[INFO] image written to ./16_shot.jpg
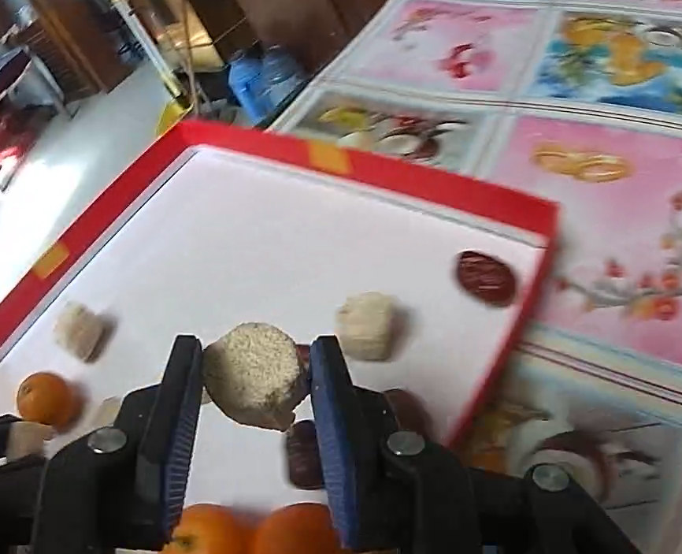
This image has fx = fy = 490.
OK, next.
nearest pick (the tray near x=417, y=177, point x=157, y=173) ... The tray near x=417, y=177.
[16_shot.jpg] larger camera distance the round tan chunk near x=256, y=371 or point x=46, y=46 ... Point x=46, y=46.
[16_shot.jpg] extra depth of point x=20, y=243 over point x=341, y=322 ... 191.5 centimetres.
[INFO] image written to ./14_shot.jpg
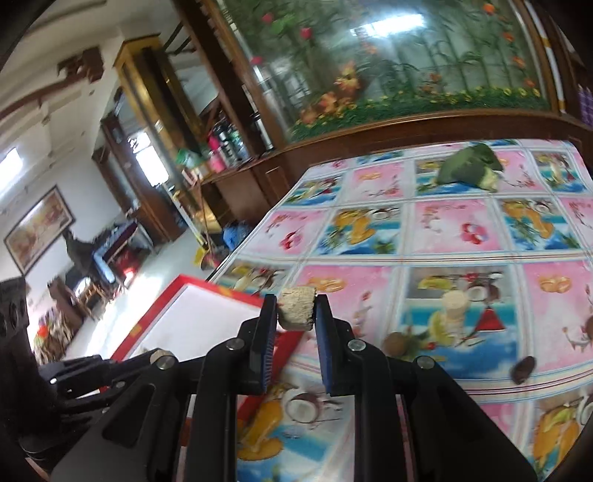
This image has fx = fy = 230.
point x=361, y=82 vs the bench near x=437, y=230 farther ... Point x=361, y=82.
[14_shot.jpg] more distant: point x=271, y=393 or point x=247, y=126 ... Point x=247, y=126.
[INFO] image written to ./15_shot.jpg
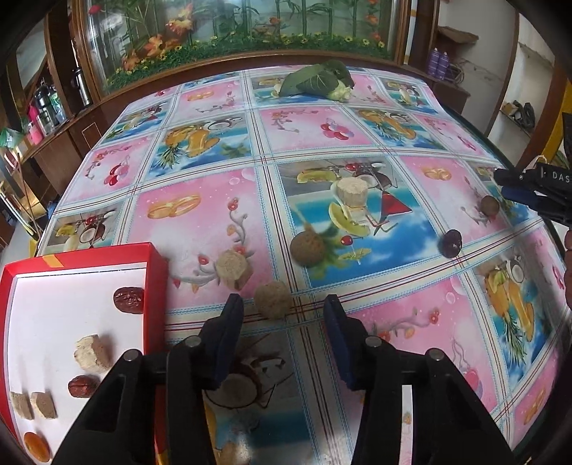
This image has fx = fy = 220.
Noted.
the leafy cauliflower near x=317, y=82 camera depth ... 29.4 centimetres.
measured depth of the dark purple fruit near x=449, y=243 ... 13.9 centimetres.
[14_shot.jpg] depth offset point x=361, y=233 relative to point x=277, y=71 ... -77.3 centimetres.
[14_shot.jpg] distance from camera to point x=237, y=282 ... 35.1 centimetres.
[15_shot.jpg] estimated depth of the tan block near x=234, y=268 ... 13.1 centimetres.
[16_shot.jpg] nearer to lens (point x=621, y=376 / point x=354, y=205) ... Point x=621, y=376.
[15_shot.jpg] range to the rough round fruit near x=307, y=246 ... 13.3 centimetres.
